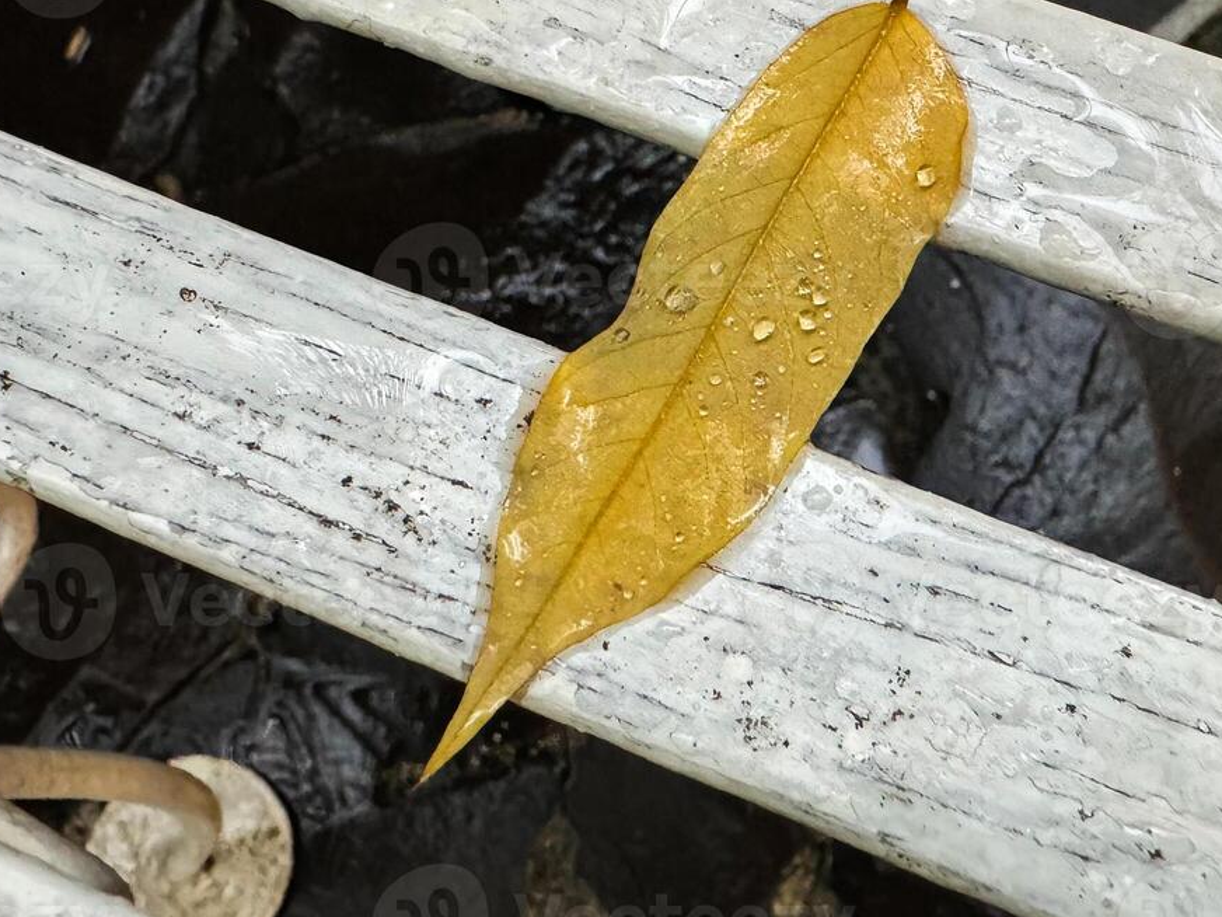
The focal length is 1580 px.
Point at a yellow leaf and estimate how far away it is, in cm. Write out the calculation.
Position in the image: (721, 342)
Edge pixels: (435, 771), (924, 28)
Size in the image = √((924 − 435)² + (771 − 28)²) = 889 px
Actual size ≈ 14.3 cm
Distance from the camera = focal length × actual size / size in the image = 1580 × 14.3 / 889 = 25.4 cm
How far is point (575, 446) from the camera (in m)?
0.253
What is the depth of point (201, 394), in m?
0.265
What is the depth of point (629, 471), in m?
0.249
